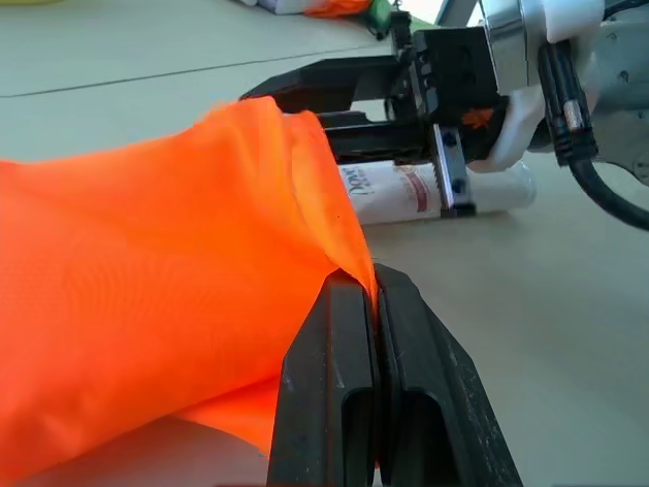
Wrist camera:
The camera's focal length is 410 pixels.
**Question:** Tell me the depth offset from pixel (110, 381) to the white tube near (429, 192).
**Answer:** 5.2 in.

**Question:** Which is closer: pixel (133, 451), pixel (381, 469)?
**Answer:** Pixel (381, 469).

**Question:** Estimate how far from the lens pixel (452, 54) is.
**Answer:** 6.4 in.

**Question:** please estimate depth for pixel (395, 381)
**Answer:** 2.5 in.

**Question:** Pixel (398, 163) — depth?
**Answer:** 7.8 in.

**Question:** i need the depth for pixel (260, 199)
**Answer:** 4.9 in.

